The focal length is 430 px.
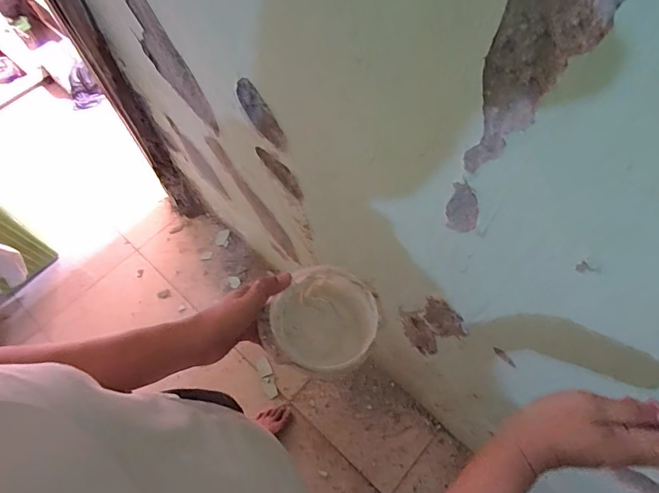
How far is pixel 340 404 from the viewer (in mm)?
1345

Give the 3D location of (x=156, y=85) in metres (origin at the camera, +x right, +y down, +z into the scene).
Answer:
(-0.442, -0.411, 1.121)

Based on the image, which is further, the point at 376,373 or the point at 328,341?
the point at 376,373

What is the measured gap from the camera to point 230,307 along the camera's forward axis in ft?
1.522

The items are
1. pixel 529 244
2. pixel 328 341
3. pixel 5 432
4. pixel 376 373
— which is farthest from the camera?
pixel 376 373

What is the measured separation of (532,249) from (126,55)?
103.5cm

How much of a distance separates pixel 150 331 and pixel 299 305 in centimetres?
17.1

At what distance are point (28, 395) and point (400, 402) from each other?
1.186 metres

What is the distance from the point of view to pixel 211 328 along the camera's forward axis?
467 mm

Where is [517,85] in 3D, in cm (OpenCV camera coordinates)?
(14.5, -12.5, 32.8)

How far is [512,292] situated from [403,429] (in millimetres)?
913

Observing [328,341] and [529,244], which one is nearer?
[529,244]

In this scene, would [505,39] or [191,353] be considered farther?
[191,353]

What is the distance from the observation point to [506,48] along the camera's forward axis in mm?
310

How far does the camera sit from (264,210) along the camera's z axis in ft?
3.556

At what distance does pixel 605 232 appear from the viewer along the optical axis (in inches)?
13.75

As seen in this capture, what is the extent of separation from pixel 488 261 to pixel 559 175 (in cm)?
18.4

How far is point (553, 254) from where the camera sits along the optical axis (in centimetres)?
41.9

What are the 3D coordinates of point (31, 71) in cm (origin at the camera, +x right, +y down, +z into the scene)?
(-133.8, -78.7, 199.0)

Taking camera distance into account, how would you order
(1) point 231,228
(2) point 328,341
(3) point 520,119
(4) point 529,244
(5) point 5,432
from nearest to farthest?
(5) point 5,432 → (3) point 520,119 → (4) point 529,244 → (2) point 328,341 → (1) point 231,228

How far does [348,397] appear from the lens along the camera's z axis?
53.06 inches

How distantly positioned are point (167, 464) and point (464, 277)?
1.353ft

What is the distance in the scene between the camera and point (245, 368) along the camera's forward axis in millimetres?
1398
